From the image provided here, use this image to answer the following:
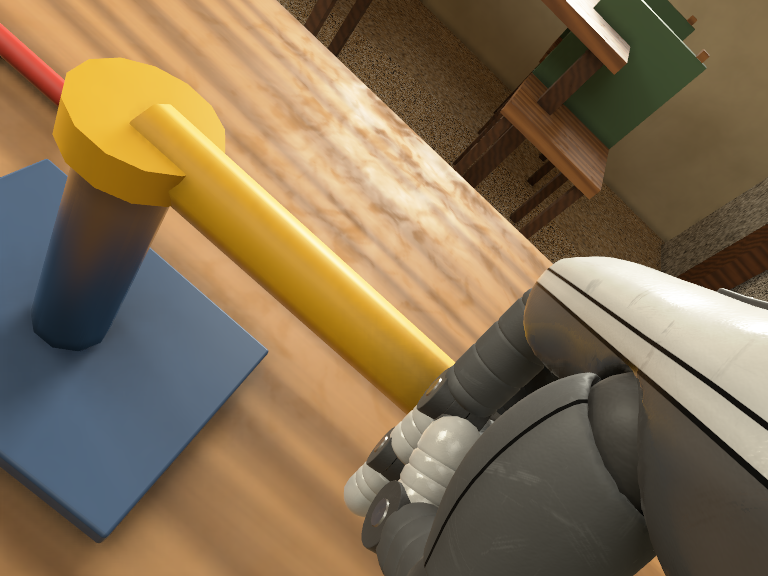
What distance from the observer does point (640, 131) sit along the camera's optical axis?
3.262 meters

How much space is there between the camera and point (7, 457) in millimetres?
226

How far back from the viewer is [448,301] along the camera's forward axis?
491 mm

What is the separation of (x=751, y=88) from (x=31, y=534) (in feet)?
11.975

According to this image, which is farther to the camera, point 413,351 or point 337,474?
point 337,474

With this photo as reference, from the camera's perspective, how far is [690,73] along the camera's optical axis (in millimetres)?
1950

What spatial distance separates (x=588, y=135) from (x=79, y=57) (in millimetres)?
2070

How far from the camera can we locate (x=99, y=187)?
17.2cm

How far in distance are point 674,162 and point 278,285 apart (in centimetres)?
366.2

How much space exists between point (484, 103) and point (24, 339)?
3.084m

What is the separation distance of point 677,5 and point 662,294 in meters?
3.497

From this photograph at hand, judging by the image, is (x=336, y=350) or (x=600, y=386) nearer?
(x=600, y=386)

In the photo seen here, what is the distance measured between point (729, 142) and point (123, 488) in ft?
12.062

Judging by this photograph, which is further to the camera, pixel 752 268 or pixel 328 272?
pixel 752 268

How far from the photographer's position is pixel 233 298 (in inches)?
14.14

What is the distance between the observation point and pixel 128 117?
0.570 feet

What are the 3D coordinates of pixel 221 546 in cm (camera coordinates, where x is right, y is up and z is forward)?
(-8.2, -13.1, 27.5)

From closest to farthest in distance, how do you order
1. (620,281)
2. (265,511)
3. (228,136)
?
(620,281), (265,511), (228,136)

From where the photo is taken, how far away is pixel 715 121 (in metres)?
3.084

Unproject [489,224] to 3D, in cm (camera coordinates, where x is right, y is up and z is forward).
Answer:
(11.9, 7.2, 61.0)

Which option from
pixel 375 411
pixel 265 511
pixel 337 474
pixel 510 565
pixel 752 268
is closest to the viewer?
pixel 510 565

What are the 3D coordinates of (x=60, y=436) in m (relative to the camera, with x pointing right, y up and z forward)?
(-0.144, -0.066, 0.241)

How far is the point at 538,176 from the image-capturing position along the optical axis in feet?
9.117
